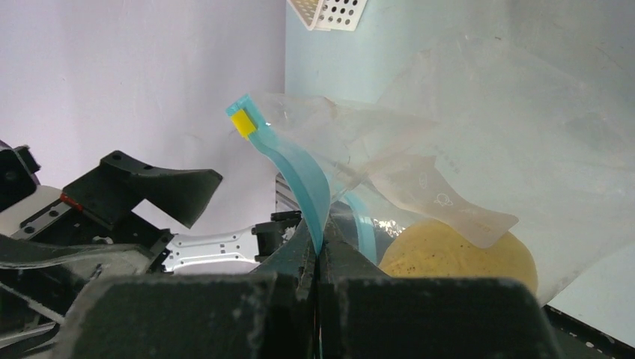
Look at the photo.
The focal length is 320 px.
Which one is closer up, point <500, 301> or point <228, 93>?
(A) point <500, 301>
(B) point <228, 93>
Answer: (A) point <500, 301>
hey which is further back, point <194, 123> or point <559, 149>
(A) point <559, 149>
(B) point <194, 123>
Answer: (B) point <194, 123>
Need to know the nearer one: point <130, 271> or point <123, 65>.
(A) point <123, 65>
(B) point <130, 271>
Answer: (B) point <130, 271>
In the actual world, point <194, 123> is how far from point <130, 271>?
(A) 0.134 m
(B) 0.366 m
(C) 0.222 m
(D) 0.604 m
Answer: (D) 0.604 m
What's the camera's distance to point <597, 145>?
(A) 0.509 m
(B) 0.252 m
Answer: (B) 0.252 m
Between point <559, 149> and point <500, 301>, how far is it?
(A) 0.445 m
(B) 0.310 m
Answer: (B) 0.310 m
